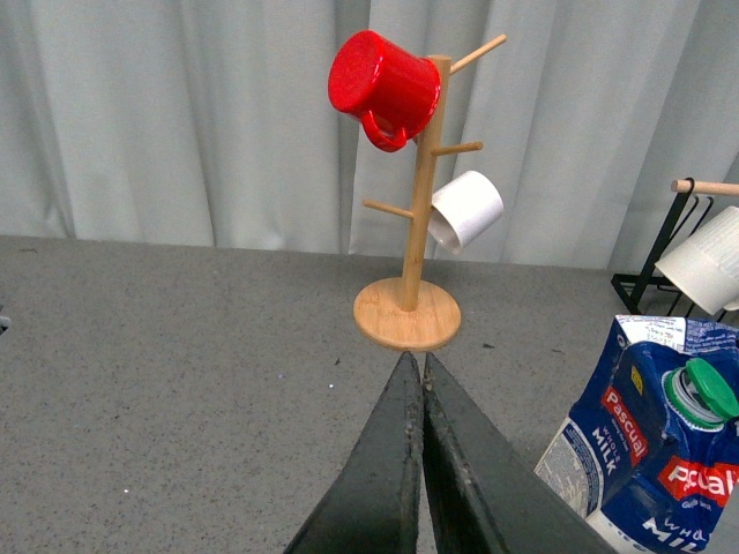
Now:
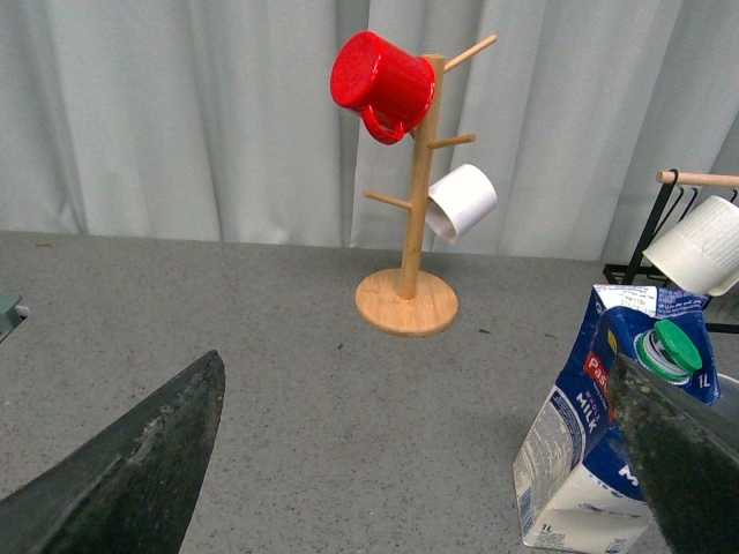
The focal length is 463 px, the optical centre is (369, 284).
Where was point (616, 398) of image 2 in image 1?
on the gripper
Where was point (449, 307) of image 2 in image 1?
[452, 320]
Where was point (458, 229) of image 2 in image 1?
[462, 239]
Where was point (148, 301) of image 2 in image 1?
[136, 312]
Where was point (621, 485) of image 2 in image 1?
[646, 539]
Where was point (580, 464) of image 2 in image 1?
[598, 510]
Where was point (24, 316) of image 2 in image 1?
[5, 327]
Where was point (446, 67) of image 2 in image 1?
[452, 69]
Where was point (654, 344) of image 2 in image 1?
[685, 386]
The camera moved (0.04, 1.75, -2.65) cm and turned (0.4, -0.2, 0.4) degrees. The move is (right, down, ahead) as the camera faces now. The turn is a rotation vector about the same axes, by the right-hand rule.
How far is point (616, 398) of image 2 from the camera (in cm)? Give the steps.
Same point in image 1: it moves with the camera, so can't triangulate
Depth by eye ≈ 9.8 cm
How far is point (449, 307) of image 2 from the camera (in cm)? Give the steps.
Same point in image 1: (452, 320)
Lens distortion: small
With the camera's turn undone = (452, 320) rotated by (-0.4, 0.2, -0.4) degrees = (454, 323)
Shift in y = 323 - 307 = 16 px
Pixels from centre = 323 - 284 = 39 px
Depth = (focal length × move down - pixels from centre × move ahead) / shift = (463 × 1.75 - 39 × (-2.65)) / 16 = (810.25 - (-103.35)) / 16 = 913.6 / 16 = 57.1 cm
